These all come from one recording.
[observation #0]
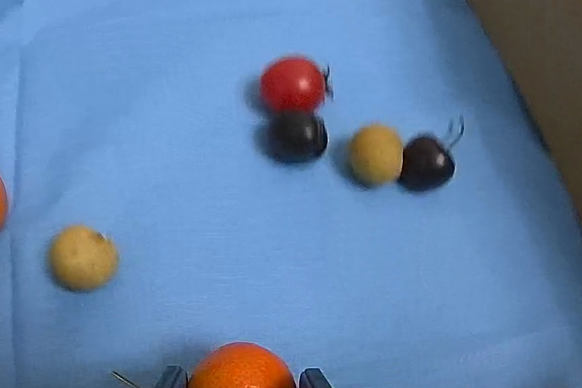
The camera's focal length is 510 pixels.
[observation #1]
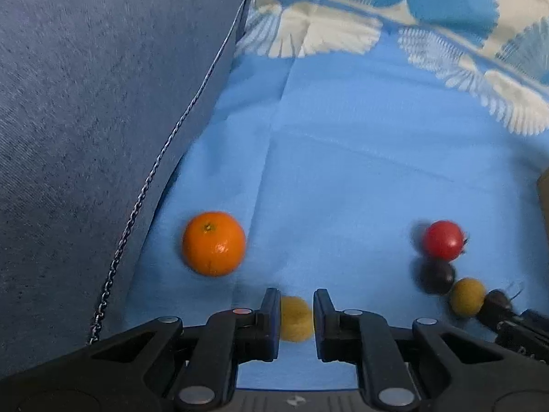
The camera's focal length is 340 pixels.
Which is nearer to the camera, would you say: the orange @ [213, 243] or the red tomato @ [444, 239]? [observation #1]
orange
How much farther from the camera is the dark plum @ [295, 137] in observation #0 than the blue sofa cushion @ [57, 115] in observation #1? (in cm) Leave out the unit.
13.0
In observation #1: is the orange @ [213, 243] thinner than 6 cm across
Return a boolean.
true
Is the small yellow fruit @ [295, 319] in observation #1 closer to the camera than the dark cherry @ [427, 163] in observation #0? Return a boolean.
true
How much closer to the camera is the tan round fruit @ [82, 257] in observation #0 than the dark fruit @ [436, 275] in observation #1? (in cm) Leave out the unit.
3.1
